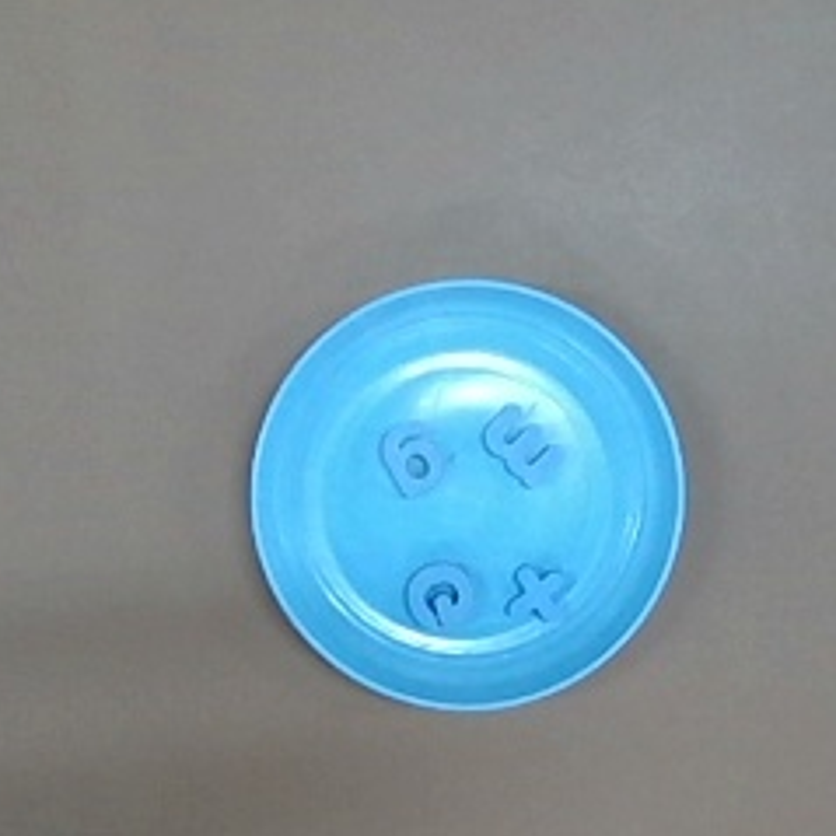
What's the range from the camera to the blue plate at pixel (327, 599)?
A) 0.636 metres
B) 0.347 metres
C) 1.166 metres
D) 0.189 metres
A) 0.636 metres
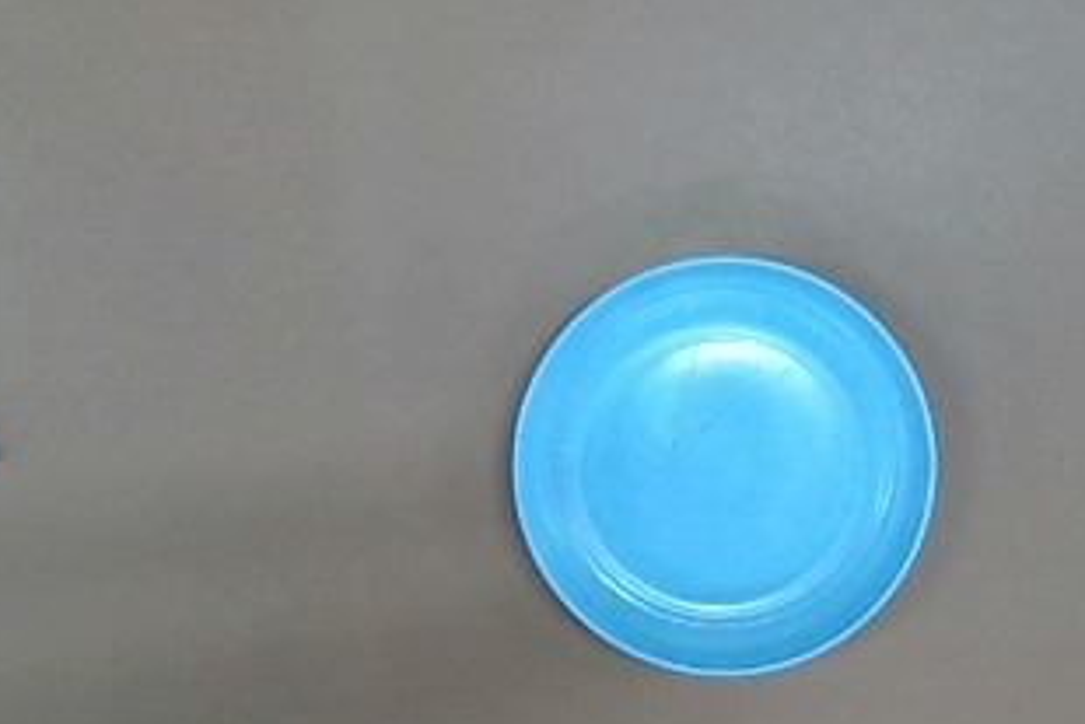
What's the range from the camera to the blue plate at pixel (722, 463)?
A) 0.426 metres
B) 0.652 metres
B) 0.652 metres
